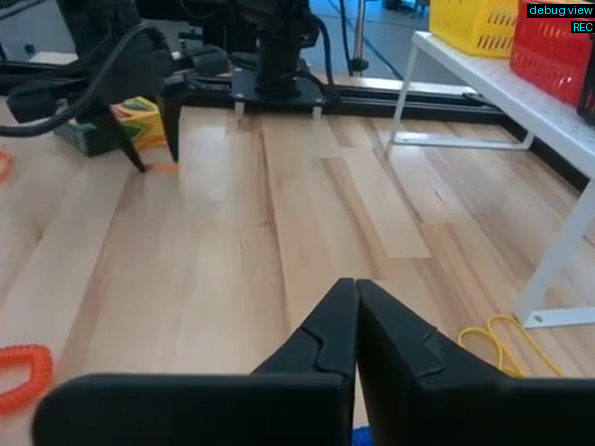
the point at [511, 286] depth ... 33 cm
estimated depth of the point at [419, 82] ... 70 cm
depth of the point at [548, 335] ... 29 cm
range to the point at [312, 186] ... 42 cm
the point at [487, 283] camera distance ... 33 cm
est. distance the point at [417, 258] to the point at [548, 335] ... 12 cm
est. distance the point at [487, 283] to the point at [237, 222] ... 22 cm
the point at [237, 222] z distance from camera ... 36 cm
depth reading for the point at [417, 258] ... 35 cm
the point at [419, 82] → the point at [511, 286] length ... 48 cm
